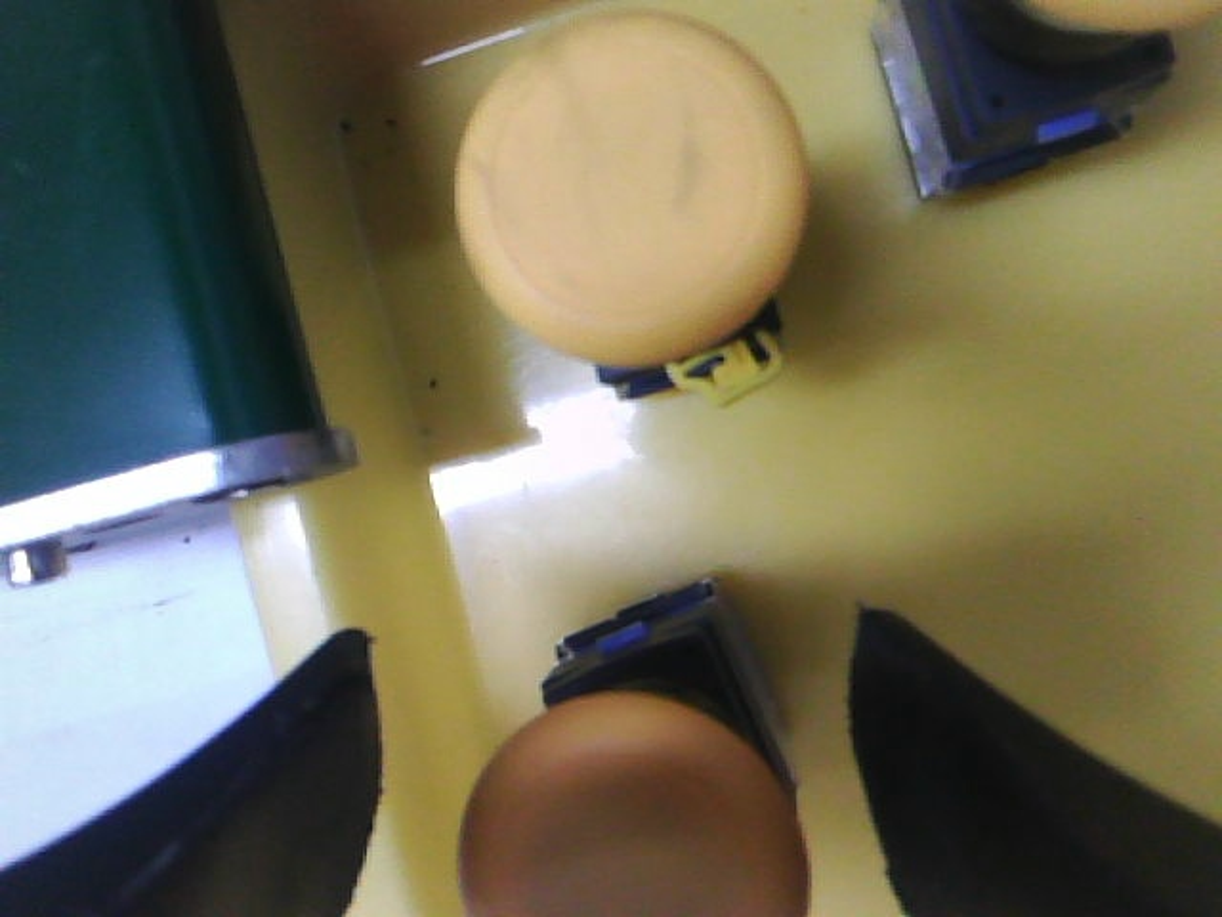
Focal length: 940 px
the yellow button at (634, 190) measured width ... 39 millimetres.
